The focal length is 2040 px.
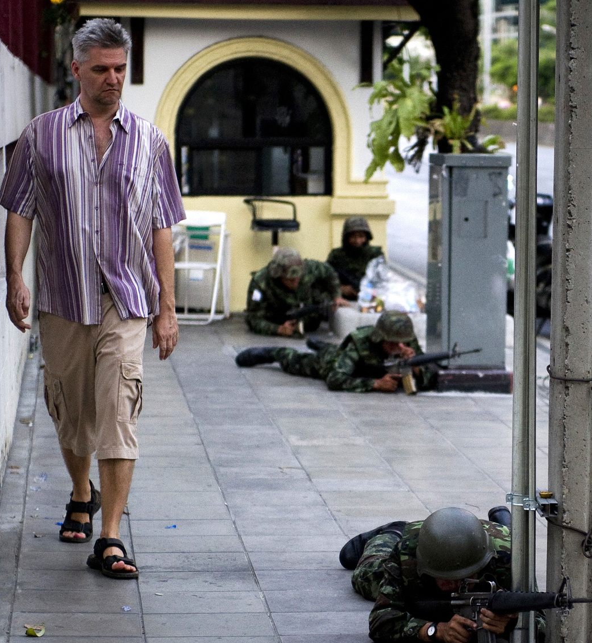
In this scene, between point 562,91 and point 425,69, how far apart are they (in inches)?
471

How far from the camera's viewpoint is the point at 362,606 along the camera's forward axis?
337 inches

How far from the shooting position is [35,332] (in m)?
18.9

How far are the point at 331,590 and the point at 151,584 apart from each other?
781mm

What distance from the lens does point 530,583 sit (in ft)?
24.2

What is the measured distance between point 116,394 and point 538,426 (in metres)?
6.33

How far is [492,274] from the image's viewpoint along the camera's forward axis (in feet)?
54.1

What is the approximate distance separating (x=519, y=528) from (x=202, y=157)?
52.6ft

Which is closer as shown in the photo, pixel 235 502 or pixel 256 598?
pixel 256 598

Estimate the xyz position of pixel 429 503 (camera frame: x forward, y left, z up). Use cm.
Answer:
(1117, -73, -100)

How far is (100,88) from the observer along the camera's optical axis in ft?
28.8

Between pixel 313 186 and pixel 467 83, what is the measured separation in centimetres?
431

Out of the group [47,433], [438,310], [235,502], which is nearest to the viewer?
[235,502]

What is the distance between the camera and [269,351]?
1796cm

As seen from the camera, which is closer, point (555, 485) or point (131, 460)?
point (555, 485)

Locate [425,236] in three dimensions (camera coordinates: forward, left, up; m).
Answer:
(44.11, -2.78, 1.84)

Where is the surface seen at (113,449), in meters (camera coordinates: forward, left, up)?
(8.78, 0.78, -0.55)

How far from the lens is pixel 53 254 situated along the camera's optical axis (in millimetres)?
8924

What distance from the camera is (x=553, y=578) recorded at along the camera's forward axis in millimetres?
7338

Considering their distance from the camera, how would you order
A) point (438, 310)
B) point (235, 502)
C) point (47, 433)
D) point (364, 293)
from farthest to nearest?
1. point (364, 293)
2. point (438, 310)
3. point (47, 433)
4. point (235, 502)

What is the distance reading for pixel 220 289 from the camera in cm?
2293

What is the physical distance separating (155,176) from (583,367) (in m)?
2.63

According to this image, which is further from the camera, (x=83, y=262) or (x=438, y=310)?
(x=438, y=310)
